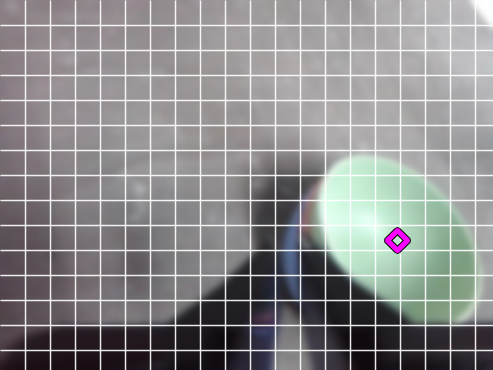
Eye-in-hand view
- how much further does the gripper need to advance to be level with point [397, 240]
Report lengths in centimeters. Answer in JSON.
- {"answer_cm": 23.8}
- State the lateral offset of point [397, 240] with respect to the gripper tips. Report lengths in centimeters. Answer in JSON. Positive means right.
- {"right_cm": 10.6}
